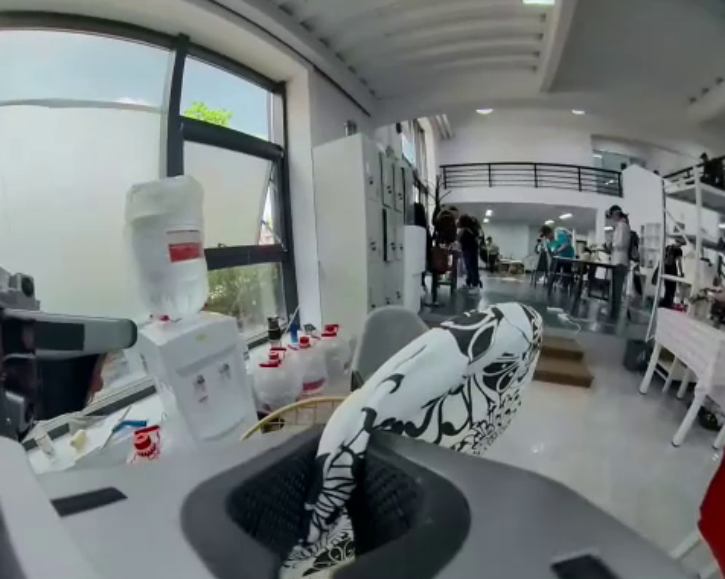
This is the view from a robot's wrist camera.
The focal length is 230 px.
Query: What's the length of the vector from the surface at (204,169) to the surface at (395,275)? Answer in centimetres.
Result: 169 centimeters.
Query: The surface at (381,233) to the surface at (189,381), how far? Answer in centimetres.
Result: 155 centimeters.
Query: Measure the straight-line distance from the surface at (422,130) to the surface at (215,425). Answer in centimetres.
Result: 757 centimeters.
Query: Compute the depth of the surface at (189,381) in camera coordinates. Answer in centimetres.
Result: 60 centimeters.
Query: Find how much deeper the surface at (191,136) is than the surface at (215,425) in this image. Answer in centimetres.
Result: 37 centimeters.
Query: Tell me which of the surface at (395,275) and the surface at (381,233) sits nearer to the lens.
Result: The surface at (381,233).
